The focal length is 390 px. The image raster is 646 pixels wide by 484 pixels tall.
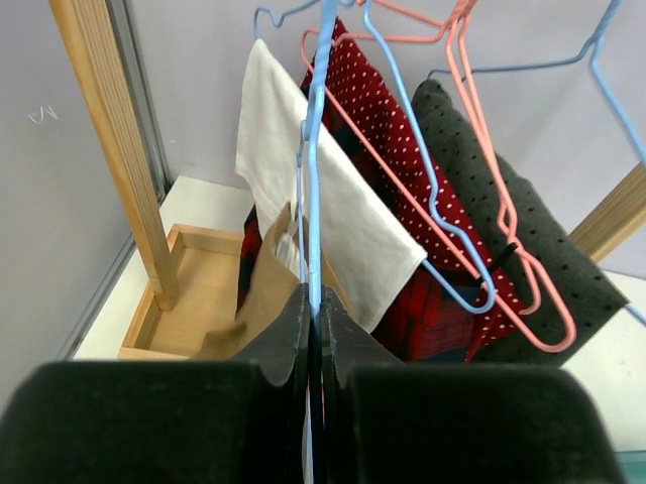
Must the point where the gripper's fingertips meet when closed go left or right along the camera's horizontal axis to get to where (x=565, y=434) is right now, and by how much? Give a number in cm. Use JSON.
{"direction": "right", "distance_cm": 2.0}

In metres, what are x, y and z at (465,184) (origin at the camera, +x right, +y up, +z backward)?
(0.140, 0.061, -0.389)

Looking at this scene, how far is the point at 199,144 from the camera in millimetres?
726

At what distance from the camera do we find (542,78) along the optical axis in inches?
20.89

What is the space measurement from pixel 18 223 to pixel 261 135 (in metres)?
0.307

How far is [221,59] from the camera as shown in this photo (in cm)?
58.7

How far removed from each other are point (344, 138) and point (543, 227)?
8.60 inches

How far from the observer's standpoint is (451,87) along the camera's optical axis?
0.561m

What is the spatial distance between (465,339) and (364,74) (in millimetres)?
283

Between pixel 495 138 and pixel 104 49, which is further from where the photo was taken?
pixel 495 138

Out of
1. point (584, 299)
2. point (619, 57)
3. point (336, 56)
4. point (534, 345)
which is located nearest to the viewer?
point (584, 299)

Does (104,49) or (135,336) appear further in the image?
(135,336)

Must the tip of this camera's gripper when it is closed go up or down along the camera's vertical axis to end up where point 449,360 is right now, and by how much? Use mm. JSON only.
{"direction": "down", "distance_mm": 83}

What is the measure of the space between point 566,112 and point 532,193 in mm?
313

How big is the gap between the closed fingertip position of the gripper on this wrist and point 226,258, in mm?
574

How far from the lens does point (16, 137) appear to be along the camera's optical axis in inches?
16.97

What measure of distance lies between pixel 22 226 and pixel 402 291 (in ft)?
1.500

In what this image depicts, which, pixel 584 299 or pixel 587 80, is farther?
pixel 587 80

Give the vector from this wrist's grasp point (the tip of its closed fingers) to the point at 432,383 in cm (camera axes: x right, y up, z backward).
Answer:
(1.1, 0.8, 11.7)

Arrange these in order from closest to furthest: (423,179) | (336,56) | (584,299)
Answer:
(584,299) < (423,179) < (336,56)

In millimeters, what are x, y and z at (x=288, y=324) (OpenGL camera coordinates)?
(-10, -21, -103)

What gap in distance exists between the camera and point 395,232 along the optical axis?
0.301 m

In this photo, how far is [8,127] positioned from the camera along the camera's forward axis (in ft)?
1.376

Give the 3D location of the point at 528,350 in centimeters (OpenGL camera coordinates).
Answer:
(17.5, -9.0, -33.6)

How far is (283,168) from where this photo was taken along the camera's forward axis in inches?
17.81

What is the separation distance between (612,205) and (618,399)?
425 mm

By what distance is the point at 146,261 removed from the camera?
0.513 meters
